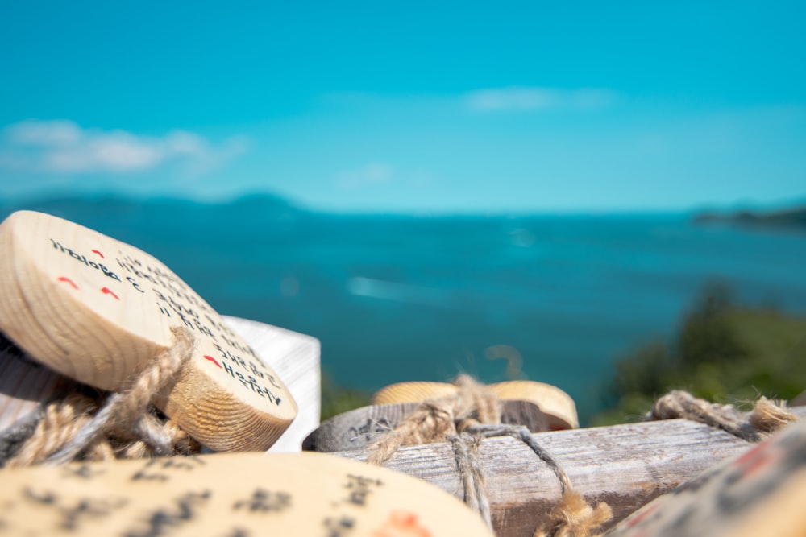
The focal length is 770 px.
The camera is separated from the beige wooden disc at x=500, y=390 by 31.6cm.
